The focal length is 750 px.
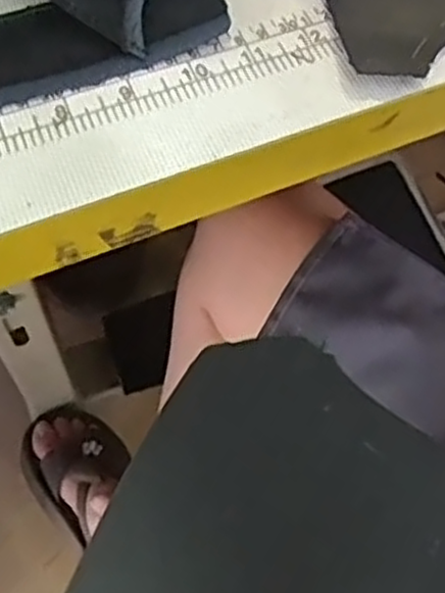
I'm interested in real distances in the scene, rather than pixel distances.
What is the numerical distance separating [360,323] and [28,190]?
0.834 ft

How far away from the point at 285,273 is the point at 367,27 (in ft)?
0.715

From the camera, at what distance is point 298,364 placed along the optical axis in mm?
161

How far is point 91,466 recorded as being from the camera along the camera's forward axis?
2.479 feet

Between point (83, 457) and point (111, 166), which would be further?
point (83, 457)

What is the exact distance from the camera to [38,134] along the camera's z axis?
268mm

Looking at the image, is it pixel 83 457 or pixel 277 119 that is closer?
pixel 277 119

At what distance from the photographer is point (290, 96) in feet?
0.929

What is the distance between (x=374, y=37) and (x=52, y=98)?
5.16 inches

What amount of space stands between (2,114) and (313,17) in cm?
13.2

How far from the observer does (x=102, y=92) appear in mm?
276

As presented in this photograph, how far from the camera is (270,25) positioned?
29.4cm

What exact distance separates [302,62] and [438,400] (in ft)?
0.745

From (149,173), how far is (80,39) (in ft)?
0.214

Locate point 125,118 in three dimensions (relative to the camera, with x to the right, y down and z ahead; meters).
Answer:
(-0.037, -0.067, 0.273)

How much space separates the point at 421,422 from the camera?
17.01 inches

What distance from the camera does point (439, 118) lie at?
0.313 m

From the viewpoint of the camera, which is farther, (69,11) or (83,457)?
(83,457)

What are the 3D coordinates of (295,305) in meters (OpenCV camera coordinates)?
(0.046, 0.004, 0.475)

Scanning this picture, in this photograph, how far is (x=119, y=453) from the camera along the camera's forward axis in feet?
2.633

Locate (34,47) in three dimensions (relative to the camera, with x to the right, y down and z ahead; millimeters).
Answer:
(-74, -97, 280)
